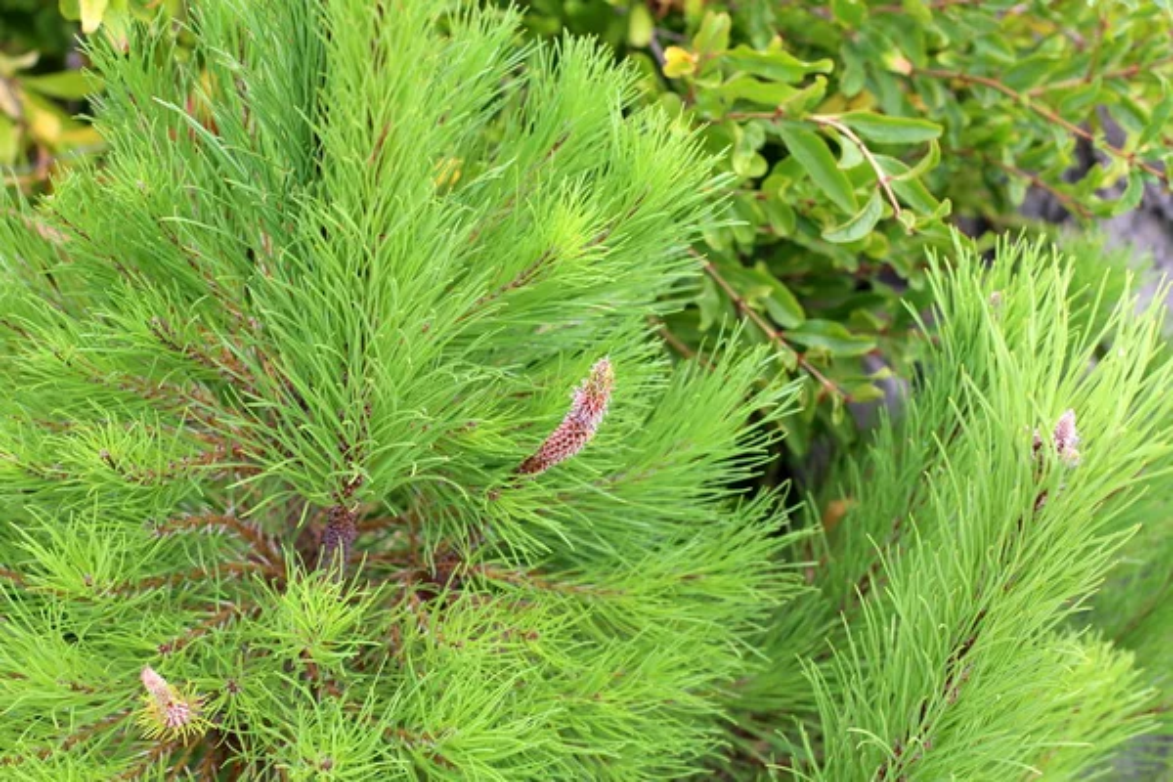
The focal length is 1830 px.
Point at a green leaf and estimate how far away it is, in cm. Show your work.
Location: (890, 128)
Edge pixels: (839, 120), (939, 135)
Size in the image = √((939 - 839)² + (135 - 120)²) = 101 px
Real size ≈ 4.9 cm
Depth = focal length · real size / size in the image = 1830 · 4.9 / 101 = 88.8 cm
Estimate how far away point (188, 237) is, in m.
0.699
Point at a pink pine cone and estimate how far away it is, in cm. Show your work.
Location: (575, 421)
Edge pixels: (536, 474), (612, 370)
Size in the image = √((612 - 536)² + (474 - 370)²) = 129 px
Real size ≈ 4.7 cm
Depth = focal length · real size / size in the image = 1830 · 4.7 / 129 = 66.7 cm
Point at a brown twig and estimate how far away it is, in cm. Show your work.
Location: (771, 331)
Edge pixels: (691, 251), (849, 399)
Size in the image = √((849 - 691)² + (399 - 251)²) = 216 px
Real size ≈ 10.8 cm
Depth = focal length · real size / size in the image = 1830 · 10.8 / 216 = 91.5 cm
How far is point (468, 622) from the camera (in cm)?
72.4
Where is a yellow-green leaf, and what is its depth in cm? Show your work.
Location: (773, 65)
Edge pixels: (722, 57), (829, 71)
Size in the image = √((829 - 722)² + (71 - 57)²) = 108 px
Real size ≈ 5.3 cm
Depth = focal length · real size / size in the image = 1830 · 5.3 / 108 = 89.8 cm
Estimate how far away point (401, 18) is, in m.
0.630
